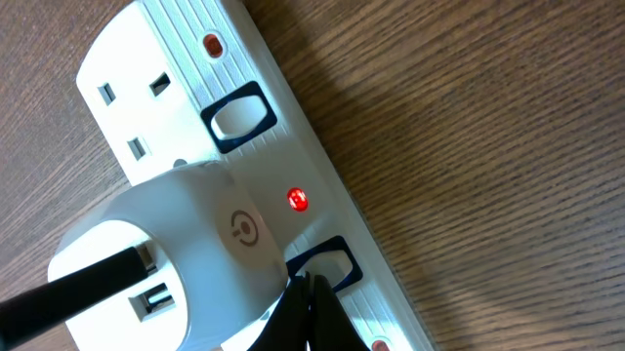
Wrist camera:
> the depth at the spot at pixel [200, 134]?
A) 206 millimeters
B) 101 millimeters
B
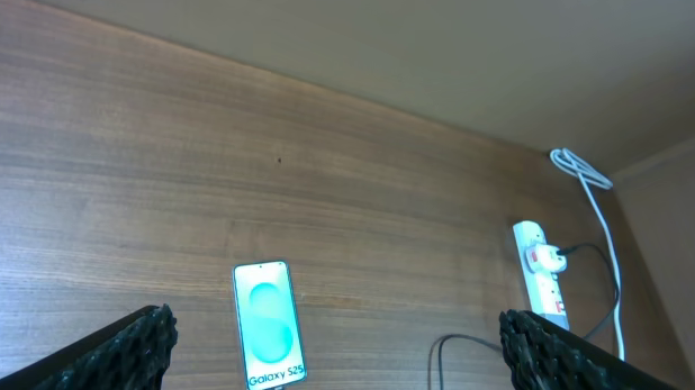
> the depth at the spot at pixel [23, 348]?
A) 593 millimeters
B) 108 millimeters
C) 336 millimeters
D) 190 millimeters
C
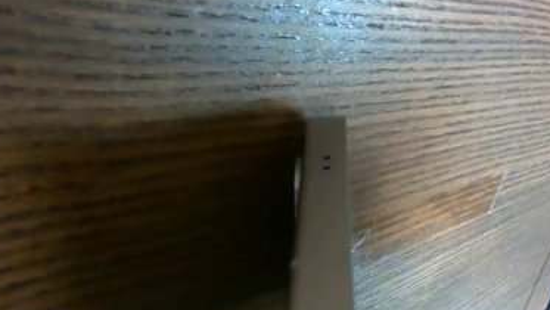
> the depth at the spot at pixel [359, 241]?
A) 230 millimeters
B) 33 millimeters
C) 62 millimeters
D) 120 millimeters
D
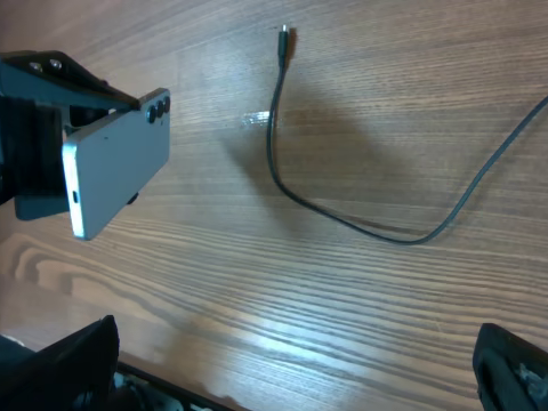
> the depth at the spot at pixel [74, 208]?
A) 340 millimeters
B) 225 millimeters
B
